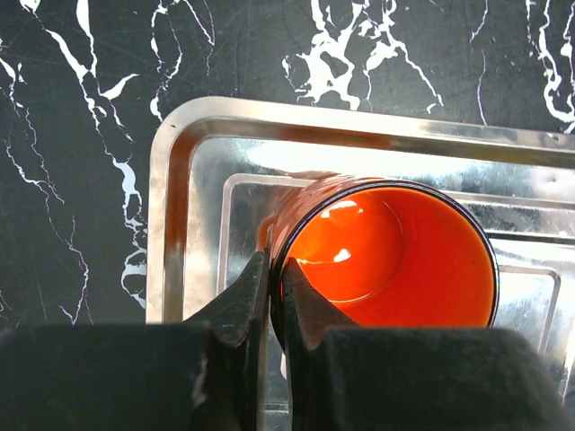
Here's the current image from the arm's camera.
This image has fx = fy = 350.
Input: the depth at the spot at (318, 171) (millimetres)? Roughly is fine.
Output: 207
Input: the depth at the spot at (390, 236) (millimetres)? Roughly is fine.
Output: 182
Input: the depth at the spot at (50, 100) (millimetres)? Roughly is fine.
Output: 193
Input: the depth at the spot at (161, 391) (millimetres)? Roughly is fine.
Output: 30
